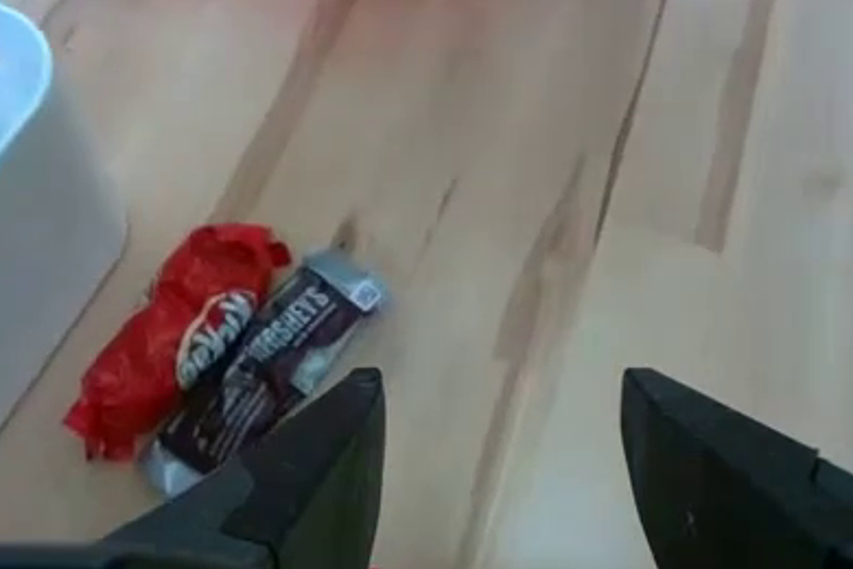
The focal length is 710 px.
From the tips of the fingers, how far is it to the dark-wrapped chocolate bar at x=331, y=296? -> 12.8 centimeters
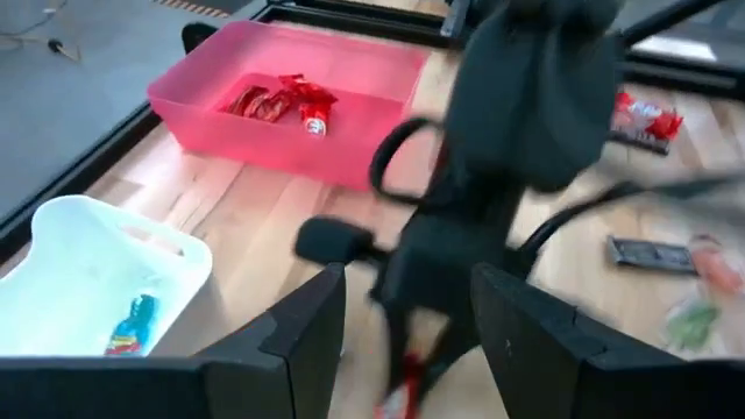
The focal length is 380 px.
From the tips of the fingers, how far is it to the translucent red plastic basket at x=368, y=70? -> 41.1 centimeters
